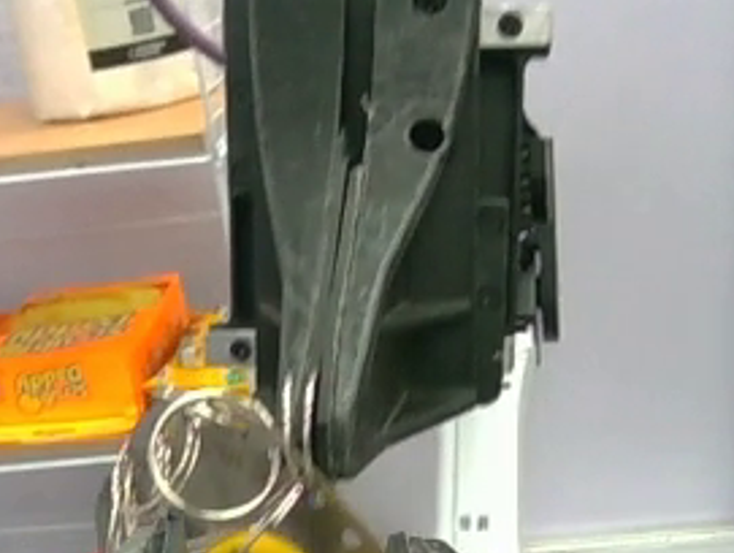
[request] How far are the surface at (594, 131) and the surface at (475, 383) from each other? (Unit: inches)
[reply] approximately 20.9 in
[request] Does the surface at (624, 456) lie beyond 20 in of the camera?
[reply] yes
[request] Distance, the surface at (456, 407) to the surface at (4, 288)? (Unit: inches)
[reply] approximately 22.8 in
